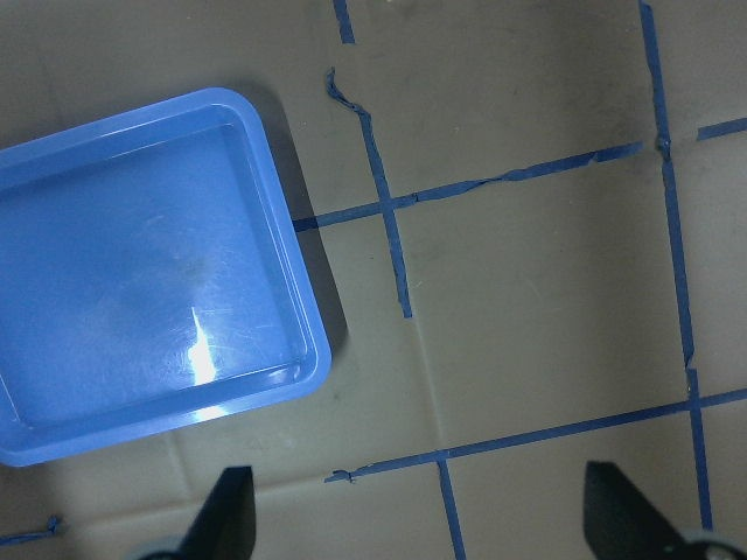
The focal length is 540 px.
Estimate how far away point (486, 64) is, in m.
0.44
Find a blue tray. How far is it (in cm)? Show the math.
Pixel: (159, 312)
Opposite edges: (93, 123), (170, 428)
Span in pixels = √((170 − 93)² + (428 − 123)²) = 315 px
Real span ≈ 26.5 cm
Distance from the camera = focal length × real span ÷ span in pixels = 540 × 26.5 ÷ 315 = 45.4 cm
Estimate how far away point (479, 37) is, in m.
0.43
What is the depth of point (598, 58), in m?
0.43
